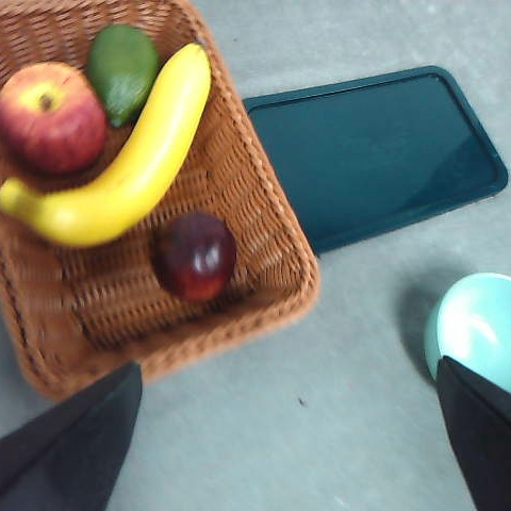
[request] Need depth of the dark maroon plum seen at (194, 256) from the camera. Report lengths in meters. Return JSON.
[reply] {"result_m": 0.319}
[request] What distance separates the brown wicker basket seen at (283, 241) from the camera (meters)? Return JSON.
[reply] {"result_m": 0.359}
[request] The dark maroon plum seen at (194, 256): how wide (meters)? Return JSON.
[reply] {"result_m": 0.059}
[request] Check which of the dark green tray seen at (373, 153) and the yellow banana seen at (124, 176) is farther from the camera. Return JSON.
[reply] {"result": "dark green tray"}
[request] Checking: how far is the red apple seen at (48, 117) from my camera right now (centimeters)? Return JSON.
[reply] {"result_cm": 31.6}
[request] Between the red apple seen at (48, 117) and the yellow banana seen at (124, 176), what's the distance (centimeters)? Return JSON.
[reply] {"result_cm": 5.8}
